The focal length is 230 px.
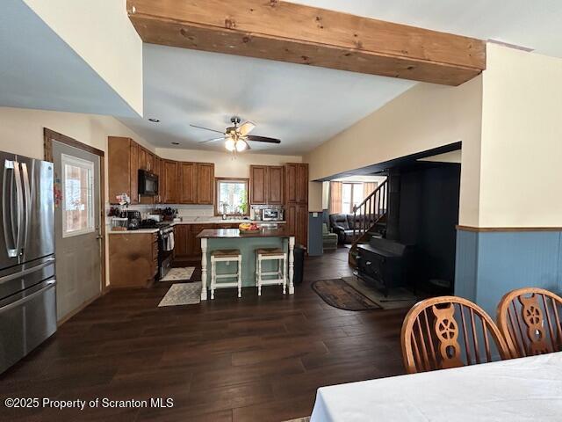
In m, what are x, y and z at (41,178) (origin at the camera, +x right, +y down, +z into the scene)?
(-2.25, -0.30, 2.21)

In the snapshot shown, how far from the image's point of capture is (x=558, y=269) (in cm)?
217

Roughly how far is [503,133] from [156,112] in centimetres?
421

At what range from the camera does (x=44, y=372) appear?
196cm

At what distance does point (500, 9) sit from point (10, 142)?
4150mm

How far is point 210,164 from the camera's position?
20.5 feet

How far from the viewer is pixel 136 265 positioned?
3.86 metres

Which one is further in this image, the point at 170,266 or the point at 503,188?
the point at 170,266

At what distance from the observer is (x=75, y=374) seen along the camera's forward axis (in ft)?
6.38

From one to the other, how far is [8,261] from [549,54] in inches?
192

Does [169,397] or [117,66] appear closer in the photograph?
[117,66]

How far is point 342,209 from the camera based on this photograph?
9.41m

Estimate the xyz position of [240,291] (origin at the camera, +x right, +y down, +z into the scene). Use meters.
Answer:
(-0.63, 1.23, 3.60)

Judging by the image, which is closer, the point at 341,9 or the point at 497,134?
the point at 341,9

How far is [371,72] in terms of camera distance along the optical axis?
6.50 feet

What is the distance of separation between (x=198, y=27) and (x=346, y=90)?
1861 millimetres

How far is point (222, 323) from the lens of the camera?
109 inches

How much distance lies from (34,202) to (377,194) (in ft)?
20.0

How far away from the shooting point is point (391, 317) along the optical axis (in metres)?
3.00

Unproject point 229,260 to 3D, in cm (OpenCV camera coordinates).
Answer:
(-79, 76, 360)

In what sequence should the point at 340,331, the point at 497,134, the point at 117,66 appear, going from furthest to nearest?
the point at 340,331
the point at 497,134
the point at 117,66

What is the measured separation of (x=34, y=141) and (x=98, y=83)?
1.85 m

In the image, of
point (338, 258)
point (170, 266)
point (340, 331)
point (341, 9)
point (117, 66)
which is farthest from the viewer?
point (338, 258)
